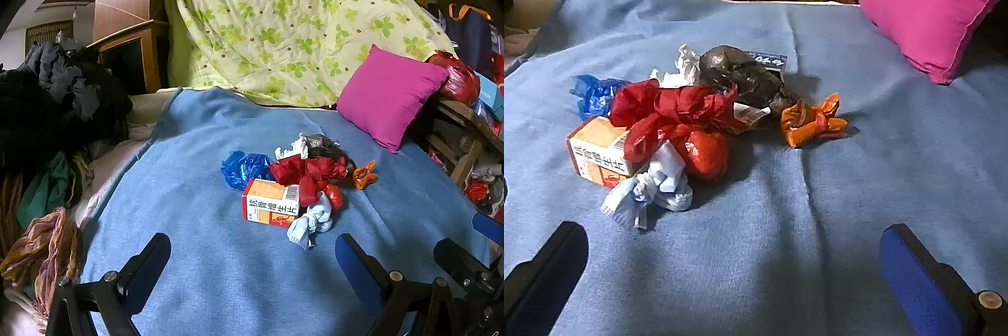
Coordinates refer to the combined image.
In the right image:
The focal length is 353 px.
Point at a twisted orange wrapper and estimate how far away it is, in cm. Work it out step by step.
Location: (811, 125)
Endpoints: (807, 104), (817, 139)
Span in the image = sqrt((817 - 807)^2 + (139 - 104)^2) = 36 px
Physical span: about 3.6 cm
Depth = focal length * physical span / span in the image = 353 * 3.6 / 36 = 35.3 cm
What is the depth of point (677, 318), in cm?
21.8
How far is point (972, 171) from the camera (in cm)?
31.6
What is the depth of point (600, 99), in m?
0.362
